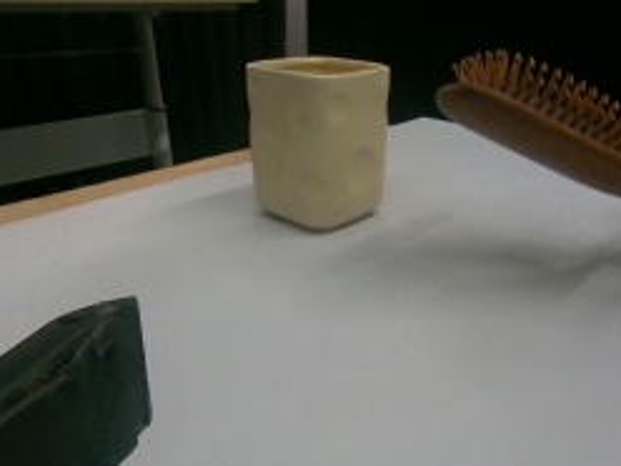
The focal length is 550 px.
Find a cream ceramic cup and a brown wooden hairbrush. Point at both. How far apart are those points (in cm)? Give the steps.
Cream ceramic cup: pixel (316, 93), depth: about 34.7 cm
Brown wooden hairbrush: pixel (512, 98), depth: about 30.1 cm
Offset in the image plane: about 11.4 cm
Depth offset = 34.7 - 30.1 = 4.6 cm
Distance = sqrt(offset in the image plane^2 + depth offset^2) = sqrt(11.4^2 + 4.6^2) = 12.3 cm
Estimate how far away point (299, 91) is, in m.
0.350
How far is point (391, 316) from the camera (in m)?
0.305
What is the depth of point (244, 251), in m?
0.370
